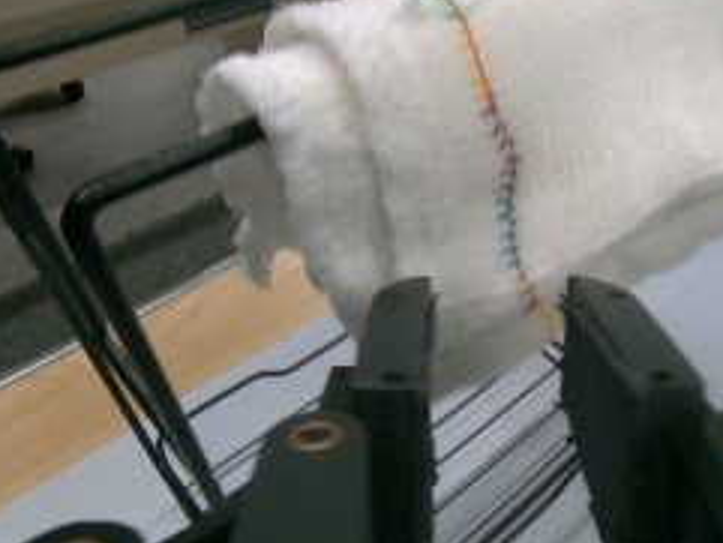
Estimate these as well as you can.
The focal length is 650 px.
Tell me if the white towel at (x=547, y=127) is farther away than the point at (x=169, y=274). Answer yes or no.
No.
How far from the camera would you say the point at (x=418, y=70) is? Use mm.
120
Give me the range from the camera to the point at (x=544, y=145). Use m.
0.130
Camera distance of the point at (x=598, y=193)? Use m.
0.132
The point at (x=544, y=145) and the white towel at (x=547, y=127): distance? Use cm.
0.4
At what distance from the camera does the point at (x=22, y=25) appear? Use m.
1.224
